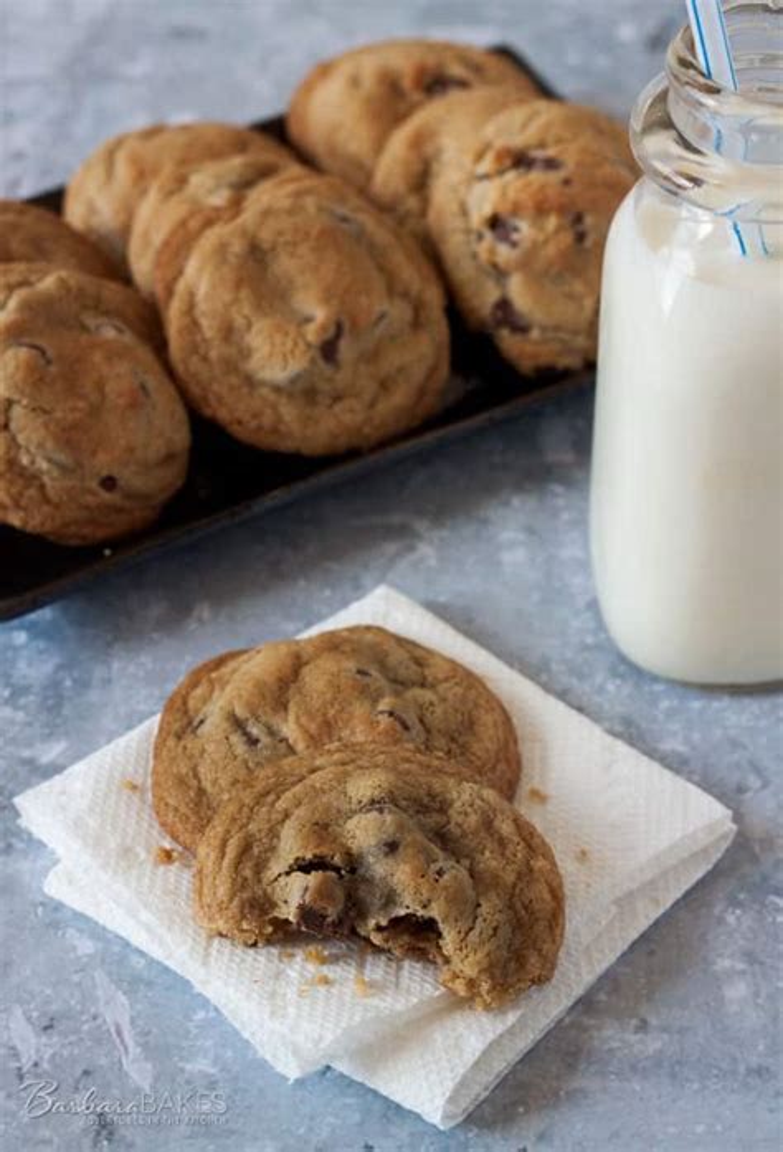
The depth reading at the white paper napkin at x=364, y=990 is 583mm.
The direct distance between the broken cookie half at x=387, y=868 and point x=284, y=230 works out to 208mm.
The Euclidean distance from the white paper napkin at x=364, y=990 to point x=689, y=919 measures 87mm.
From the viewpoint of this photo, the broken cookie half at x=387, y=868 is 576mm away.
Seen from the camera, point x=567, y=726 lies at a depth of 658mm.
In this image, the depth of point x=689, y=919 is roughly 626mm.
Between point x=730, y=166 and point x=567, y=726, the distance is 145mm.
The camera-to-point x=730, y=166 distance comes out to 600mm.
